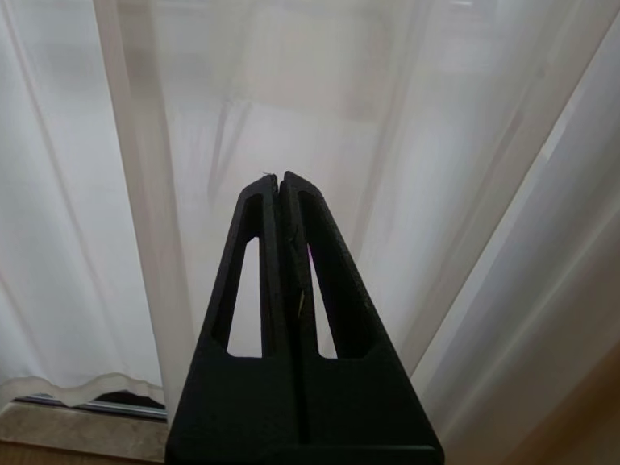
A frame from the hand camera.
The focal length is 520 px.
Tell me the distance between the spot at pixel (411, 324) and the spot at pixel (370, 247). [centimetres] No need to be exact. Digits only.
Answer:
16
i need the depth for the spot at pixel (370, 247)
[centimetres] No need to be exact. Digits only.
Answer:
69
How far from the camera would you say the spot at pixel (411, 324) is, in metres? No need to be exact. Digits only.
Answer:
0.78
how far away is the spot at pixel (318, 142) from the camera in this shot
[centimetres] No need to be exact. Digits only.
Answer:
57
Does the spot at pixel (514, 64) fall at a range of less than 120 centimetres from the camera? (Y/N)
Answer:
Y.
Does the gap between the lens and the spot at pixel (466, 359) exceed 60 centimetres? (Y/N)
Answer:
Y.
